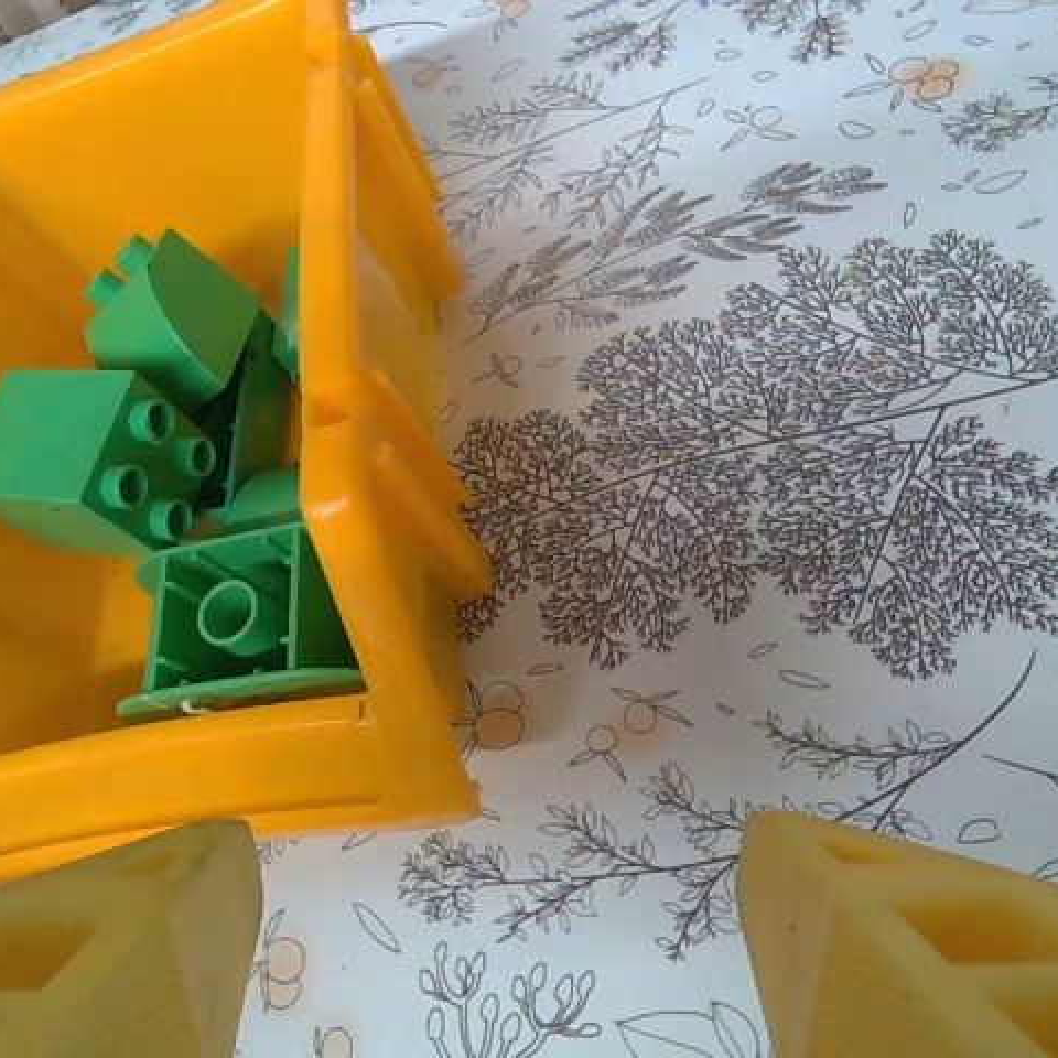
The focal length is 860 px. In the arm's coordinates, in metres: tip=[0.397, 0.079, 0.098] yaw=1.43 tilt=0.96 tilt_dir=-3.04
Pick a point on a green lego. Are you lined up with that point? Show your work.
Green lego: pixel (78, 457)
Spot straight below the gripper: (640, 906)
Offset right in the image ≈ -0.097 m
Offset up in the image ≈ 0.084 m
Image right, in the arm's axes = (cos(yaw), sin(yaw)) = (cos(1.43), sin(1.43)) = (0.140, 0.990)
Image up, in the arm's axes = (-sin(yaw), cos(yaw)) = (-0.990, 0.140)
Move = offset right · image right + offset up · image up = -0.097 · (0.140, 0.990) + 0.084 · (-0.990, 0.140) = (-0.097, -0.084) m
New position = tip + move = (0.397, 0.079) + (-0.097, -0.084) = (0.300, -0.005) m
Length of the move = √((-0.097)² + (-0.084)²) = 0.128 m
Lined up (within 0.02 m)? 0.128 ≥ 0.02, so no
